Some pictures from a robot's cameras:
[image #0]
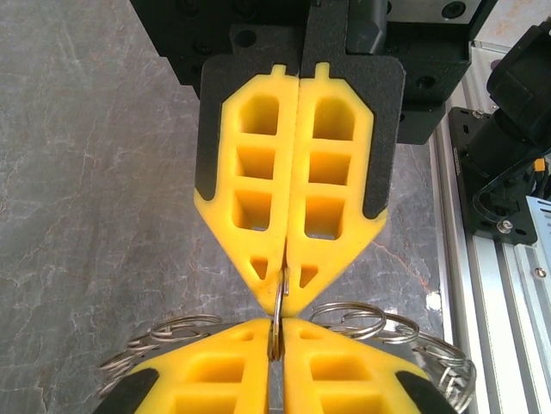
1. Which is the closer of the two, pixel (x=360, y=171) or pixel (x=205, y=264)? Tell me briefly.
The nearer one is pixel (x=360, y=171).
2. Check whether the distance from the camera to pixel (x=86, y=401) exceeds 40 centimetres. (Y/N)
N
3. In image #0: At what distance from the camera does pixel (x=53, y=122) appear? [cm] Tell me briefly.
Maybe 36.4 centimetres.
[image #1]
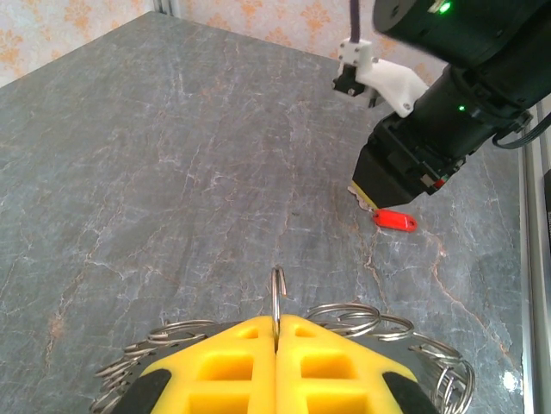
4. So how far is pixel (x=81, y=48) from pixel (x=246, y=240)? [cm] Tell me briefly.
About 48.9 centimetres, straight-line.
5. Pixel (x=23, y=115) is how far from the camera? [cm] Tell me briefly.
Looks like 44.8 centimetres.
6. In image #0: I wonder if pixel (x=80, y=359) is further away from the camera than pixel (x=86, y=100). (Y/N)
N
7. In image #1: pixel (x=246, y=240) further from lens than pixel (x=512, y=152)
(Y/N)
N
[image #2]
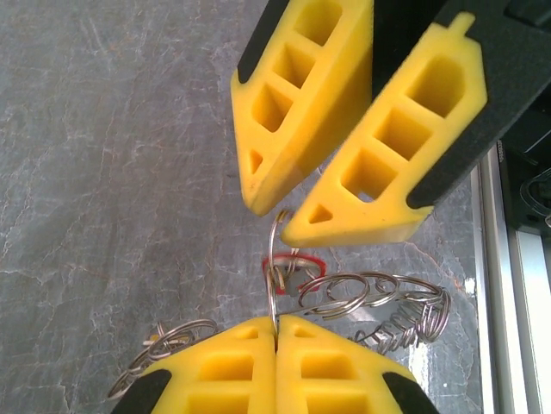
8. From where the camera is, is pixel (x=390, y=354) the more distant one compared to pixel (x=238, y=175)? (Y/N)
N
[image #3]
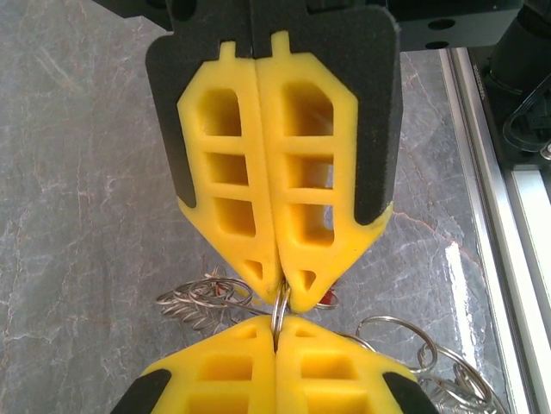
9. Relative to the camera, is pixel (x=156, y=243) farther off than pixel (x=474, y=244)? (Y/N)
Y
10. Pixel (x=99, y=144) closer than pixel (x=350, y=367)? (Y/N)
N
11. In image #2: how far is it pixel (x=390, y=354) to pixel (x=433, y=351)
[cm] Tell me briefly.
3.2 centimetres or so.
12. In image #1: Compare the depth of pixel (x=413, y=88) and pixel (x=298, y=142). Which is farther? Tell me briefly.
Pixel (x=298, y=142) is the farther one.
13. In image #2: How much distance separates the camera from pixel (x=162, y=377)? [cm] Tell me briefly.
Its depth is about 6.2 centimetres.
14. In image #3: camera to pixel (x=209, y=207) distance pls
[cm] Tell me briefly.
Depth: 8.5 centimetres.
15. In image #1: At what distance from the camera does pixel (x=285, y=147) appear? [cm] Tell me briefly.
It's roughly 43.5 centimetres from the lens.
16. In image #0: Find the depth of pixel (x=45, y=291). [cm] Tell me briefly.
Close to 26.1 centimetres.
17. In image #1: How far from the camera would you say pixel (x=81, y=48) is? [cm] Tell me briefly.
About 57.6 centimetres.
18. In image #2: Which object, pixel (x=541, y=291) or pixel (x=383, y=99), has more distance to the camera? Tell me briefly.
The farther one is pixel (x=541, y=291).
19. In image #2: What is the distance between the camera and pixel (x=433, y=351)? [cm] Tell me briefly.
24.9 centimetres.
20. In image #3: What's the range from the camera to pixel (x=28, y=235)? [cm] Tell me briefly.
32.5 centimetres or so.
